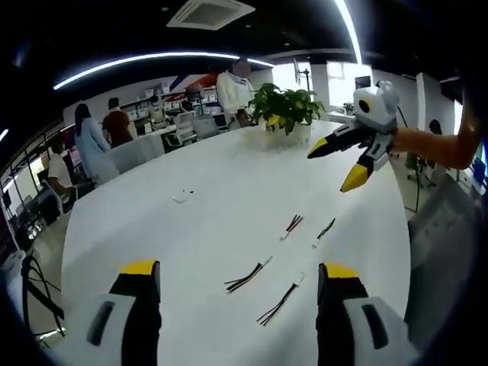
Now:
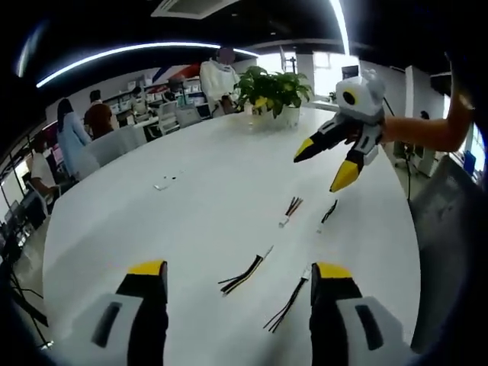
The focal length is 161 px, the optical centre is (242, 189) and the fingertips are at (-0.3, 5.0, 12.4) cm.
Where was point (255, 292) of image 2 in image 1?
[252, 295]
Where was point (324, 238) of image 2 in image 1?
[319, 252]
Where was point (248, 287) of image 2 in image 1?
[248, 289]
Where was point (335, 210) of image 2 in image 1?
[333, 227]
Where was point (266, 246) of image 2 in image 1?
[266, 256]
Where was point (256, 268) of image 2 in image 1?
[256, 273]
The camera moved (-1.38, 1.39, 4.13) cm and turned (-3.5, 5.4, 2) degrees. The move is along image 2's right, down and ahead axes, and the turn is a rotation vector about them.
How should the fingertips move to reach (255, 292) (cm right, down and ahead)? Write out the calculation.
In image 1: (252, 295)
Lens distortion: too large to triangulate
Depth ≈ 16.2 cm
Right of the camera ≈ 1.5 cm
Down from the camera ≈ 12.1 cm
From the fingertips = (right, down, depth) - fingertips = (1.5, 12.1, 16.2) - (-0.3, 5.0, 12.4) = (1.8, 7.1, 3.8) cm
Between the fingers? no
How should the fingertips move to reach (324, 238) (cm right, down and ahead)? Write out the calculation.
In image 1: (319, 252)
Lens distortion: large, but it mostly cancels out here
With the camera's turn undone = (319, 252) rotated by (3.5, -5.4, -2) degrees = (302, 236)
Shift in x = 302 - 324 = -22 px
Pixels from centre = 302 - 242 = 60 px
Depth = (focal length × move right - pixels from centre × move ahead) / shift = (161 × (-1.38) - 60 × 4.13) / (-22) = (-222.18 - 247.8) / (-22) = -469.98 / (-22) = 21.4 cm
Right of the camera ≈ 12.4 cm
Down from the camera ≈ 7.4 cm
From the fingertips = (right, down, depth) - fingertips = (12.4, 7.4, 21.4) - (-0.3, 5.0, 12.4) = (12.7, 2.4, 9.0) cm
Between the fingers? no
